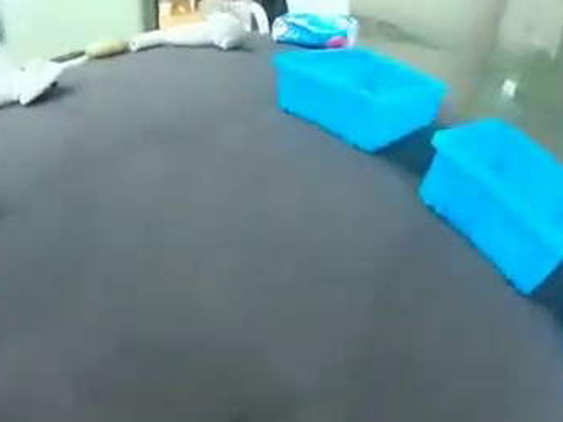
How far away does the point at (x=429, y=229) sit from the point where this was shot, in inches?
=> That's 8.7 inches.
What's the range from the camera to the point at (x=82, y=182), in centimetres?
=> Approximately 21.3 centimetres.
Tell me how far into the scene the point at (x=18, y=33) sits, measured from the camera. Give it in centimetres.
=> It's 106.9 centimetres away.
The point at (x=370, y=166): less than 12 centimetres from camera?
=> no
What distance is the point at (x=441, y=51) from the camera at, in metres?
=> I'd estimate 0.464 metres.
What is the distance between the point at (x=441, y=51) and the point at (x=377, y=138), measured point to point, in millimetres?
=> Looks like 321 millimetres.
